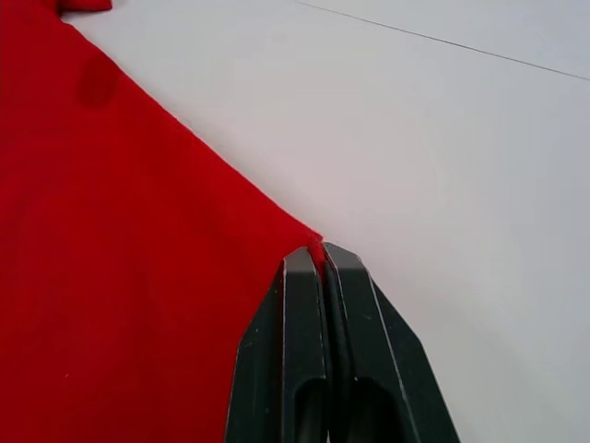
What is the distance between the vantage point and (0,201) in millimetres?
164

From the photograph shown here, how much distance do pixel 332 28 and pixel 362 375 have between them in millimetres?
224

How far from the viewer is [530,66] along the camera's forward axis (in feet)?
0.611

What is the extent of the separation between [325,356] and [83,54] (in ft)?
0.751

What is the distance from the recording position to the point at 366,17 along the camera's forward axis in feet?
0.749

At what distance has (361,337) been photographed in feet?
0.199

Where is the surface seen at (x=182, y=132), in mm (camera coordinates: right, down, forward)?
(-52, -40, 166)

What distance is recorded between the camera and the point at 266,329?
6.4 cm

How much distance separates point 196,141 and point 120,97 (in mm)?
63

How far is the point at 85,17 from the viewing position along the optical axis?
27.4 cm

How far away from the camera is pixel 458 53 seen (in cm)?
19.9

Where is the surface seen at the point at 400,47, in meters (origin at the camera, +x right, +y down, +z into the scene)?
(0.061, -0.099, 0.208)

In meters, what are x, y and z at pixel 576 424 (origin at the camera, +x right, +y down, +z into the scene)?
(0.076, 0.055, 0.097)

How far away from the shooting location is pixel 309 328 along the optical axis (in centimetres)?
6.2

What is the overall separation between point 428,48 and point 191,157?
0.148 meters

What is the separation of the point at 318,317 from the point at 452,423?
0.025 m

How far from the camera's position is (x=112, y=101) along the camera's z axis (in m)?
0.189

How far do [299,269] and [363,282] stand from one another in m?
0.014
